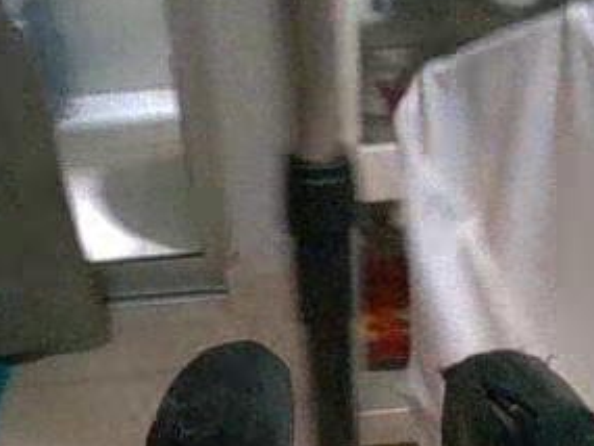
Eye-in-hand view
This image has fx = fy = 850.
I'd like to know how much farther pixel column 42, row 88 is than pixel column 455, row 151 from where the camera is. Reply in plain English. It's 72 cm deeper.
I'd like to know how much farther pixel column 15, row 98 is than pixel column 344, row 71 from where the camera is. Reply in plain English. It's 76 cm deeper.
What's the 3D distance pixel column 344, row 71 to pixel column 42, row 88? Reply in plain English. Just about 86 cm.
